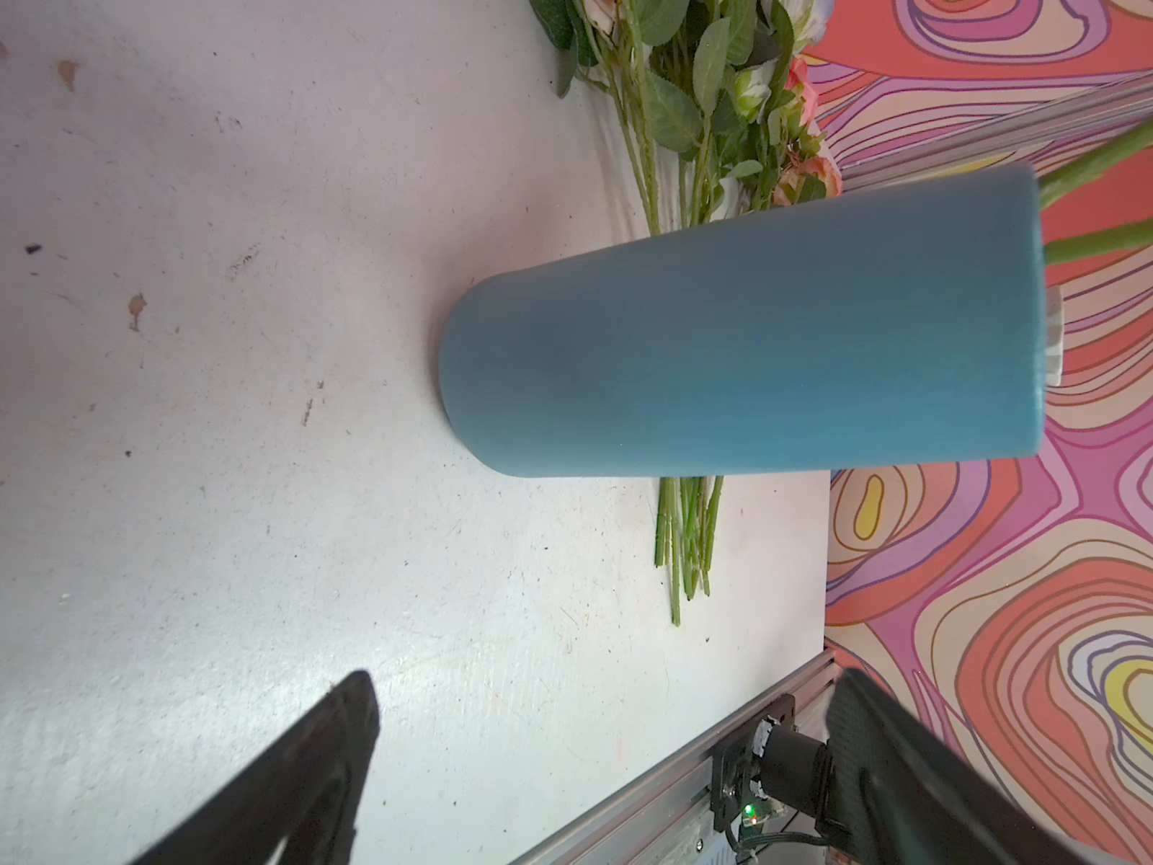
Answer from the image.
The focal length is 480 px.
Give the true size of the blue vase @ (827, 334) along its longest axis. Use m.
0.201
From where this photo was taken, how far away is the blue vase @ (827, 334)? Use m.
0.125
